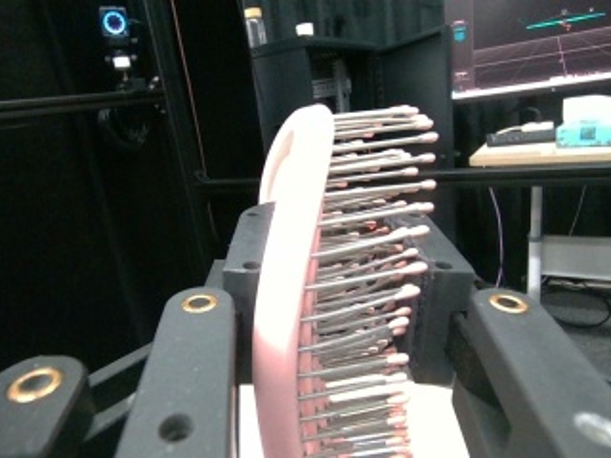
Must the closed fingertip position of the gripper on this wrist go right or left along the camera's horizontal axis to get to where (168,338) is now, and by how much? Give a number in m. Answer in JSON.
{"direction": "left", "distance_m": 0.028}

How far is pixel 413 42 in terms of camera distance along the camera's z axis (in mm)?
1522

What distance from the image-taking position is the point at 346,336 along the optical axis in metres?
0.083

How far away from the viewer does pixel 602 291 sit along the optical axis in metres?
1.772

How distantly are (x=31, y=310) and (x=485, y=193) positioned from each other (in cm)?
145.7

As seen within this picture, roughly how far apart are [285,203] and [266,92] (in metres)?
1.438

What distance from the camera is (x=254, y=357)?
0.076 metres

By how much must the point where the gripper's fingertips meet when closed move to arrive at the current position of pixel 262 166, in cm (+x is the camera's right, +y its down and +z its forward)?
(-15.0, -21.3, 126.5)

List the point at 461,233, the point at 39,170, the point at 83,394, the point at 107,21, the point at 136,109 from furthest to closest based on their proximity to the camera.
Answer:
the point at 461,233
the point at 136,109
the point at 107,21
the point at 39,170
the point at 83,394

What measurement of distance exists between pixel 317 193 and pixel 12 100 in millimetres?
1194

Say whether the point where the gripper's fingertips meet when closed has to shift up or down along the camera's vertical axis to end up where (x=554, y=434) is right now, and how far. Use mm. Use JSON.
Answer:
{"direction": "down", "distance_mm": 18}

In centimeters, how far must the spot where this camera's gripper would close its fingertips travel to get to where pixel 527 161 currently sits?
105.2

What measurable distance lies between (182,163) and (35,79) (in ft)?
1.507

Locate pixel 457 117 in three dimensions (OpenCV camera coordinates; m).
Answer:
(0.648, -0.478, 1.783)

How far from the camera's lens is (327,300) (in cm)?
8.7

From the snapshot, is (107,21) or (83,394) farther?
(107,21)

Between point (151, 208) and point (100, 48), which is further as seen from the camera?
point (151, 208)

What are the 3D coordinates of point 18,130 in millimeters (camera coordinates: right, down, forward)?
(-705, -242, 996)

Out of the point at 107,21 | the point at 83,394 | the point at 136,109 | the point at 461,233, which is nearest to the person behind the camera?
the point at 83,394

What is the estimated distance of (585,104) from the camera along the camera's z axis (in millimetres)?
1016

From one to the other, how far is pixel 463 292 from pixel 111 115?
1338 mm

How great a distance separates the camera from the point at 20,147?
1.004m

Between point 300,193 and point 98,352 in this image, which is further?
point 98,352

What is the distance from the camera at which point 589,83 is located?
4.017ft

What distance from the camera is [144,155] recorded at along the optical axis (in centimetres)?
133.5

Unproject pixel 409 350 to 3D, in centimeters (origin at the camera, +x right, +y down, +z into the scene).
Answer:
(2.1, 2.5, 8.6)

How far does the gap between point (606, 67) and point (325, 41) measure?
33.88 inches
